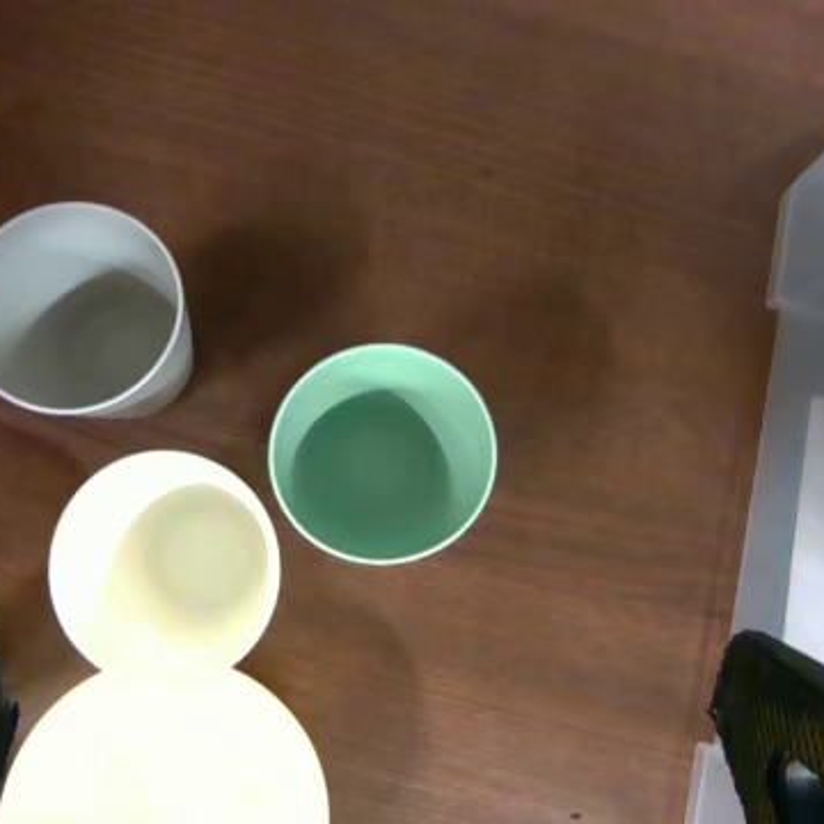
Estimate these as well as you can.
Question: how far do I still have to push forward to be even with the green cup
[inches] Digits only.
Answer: 8.9

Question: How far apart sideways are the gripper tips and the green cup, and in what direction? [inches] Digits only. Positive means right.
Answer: 0.2

